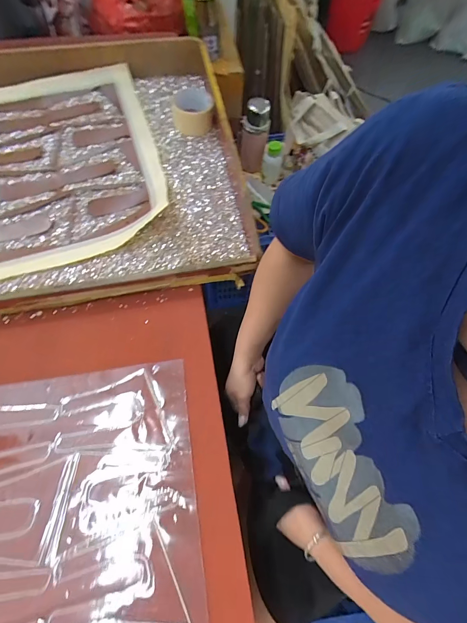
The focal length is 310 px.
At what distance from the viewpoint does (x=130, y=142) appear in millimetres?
675

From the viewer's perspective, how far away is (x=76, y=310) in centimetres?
52.2

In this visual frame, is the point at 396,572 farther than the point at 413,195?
Yes

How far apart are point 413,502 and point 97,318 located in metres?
0.483

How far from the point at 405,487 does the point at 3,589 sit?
1.557 feet

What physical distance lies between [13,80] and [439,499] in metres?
1.042

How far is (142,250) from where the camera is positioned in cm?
56.5

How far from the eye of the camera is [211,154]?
2.196 ft

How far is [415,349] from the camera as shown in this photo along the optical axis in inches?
7.57

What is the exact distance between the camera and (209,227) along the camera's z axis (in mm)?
574

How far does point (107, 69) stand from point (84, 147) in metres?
0.212

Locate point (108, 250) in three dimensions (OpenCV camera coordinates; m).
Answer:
(-0.222, -0.108, 0.555)

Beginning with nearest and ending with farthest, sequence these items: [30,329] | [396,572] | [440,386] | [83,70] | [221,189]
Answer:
[440,386] < [396,572] < [30,329] < [221,189] < [83,70]

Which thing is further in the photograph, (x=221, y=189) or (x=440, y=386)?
(x=221, y=189)

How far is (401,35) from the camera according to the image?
77.32 inches

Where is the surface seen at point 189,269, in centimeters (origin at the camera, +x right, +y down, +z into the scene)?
(-7.3, -6.9, 51.5)

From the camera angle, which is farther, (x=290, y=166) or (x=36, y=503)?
(x=290, y=166)

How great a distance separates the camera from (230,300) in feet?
3.988

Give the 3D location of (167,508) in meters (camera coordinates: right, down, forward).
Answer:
(-0.087, 0.260, 0.413)

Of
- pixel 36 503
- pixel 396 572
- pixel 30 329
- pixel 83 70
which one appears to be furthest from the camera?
pixel 83 70

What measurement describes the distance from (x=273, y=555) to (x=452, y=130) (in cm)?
57.1

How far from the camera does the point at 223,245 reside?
566 mm

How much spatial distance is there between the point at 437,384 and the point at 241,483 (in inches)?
16.65
